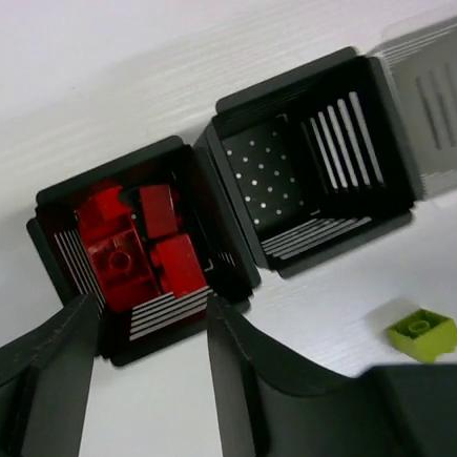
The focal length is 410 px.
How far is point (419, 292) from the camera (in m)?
0.303
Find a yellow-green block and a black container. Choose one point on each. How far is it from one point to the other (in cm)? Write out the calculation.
Yellow-green block: at (424, 335), depth ≈ 27.5 cm
Black container: at (308, 146), depth ≈ 27.1 cm
Difference across the image ≈ 14.9 cm
Depth difference = 27.5 - 27.1 = 0.4 cm
Total distance = sqrt(difference across the image^2 + depth difference^2) = sqrt(14.9^2 + 0.4^2) = 14.9 cm
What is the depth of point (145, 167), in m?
0.196
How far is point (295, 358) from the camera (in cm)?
8.7
